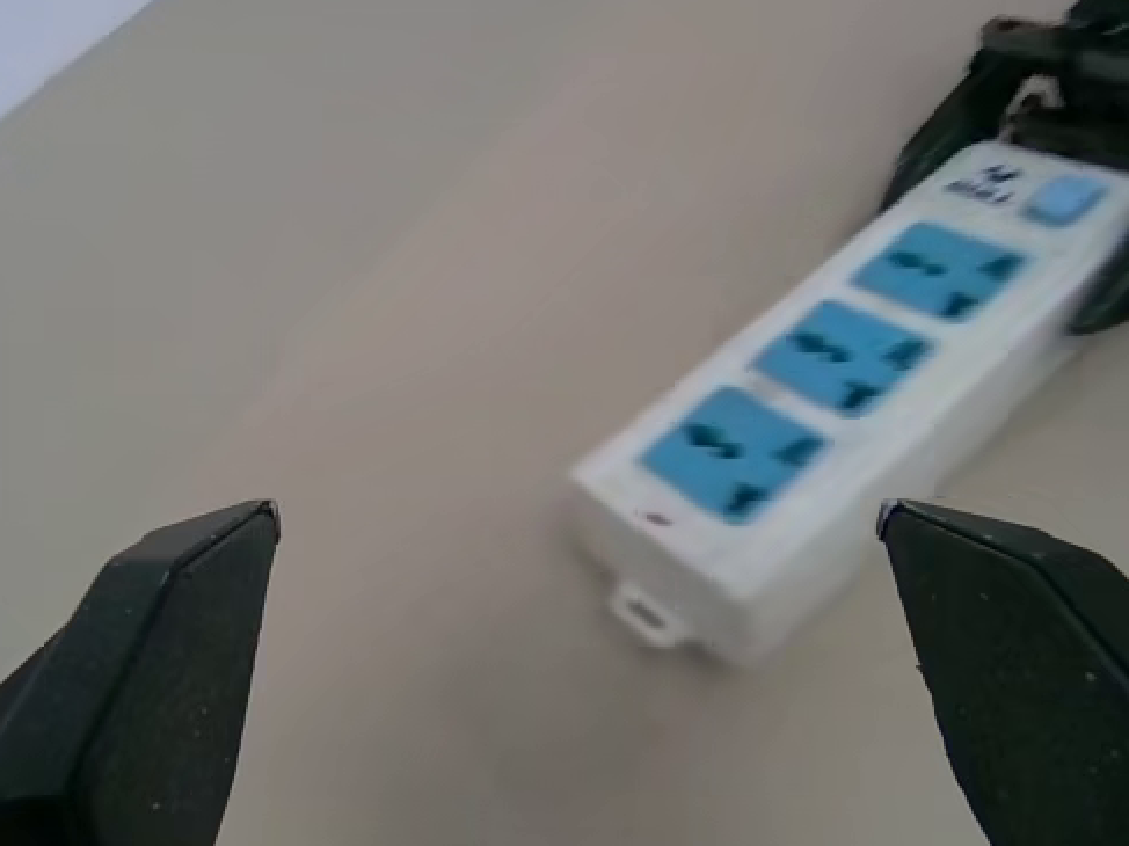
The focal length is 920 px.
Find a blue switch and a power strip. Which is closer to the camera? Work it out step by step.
Blue switch: pixel (1069, 195), depth ≈ 24.4 cm
Power strip: pixel (729, 508), depth ≈ 21.8 cm
Comparison: 21.8 < 24.4
Answer: power strip
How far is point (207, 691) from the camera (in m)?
0.079
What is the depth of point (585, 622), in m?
0.259
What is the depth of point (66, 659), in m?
0.066
